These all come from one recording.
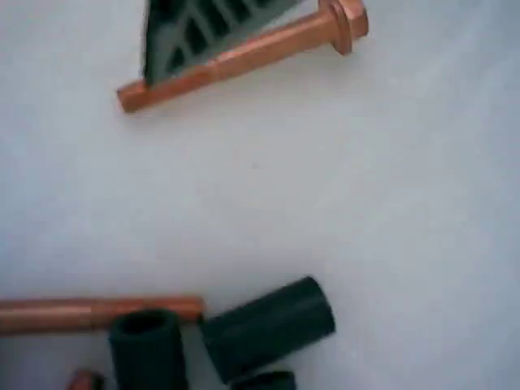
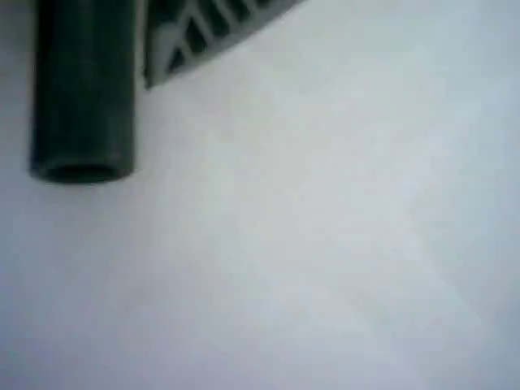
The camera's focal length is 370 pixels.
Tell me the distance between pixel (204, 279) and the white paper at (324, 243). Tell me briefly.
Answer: Straight line: 6.5 cm.
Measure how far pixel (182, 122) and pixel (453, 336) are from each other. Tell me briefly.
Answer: Straight line: 17.7 cm.
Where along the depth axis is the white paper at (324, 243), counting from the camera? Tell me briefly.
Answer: 18.7 cm, roughly.
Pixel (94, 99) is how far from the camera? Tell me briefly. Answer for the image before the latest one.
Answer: About 23.7 cm.
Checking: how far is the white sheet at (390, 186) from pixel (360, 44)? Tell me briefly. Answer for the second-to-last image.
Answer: About 9.7 cm.
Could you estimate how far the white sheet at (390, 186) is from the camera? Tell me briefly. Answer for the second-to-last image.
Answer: Somewhere near 24.7 cm.
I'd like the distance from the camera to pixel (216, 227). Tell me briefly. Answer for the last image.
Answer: The camera is 18.7 cm from pixel (216, 227).
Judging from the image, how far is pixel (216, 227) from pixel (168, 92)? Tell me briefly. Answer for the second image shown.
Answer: Somewhere around 7.0 cm.
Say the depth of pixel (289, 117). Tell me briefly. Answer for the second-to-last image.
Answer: Roughly 24.5 cm from the viewpoint.
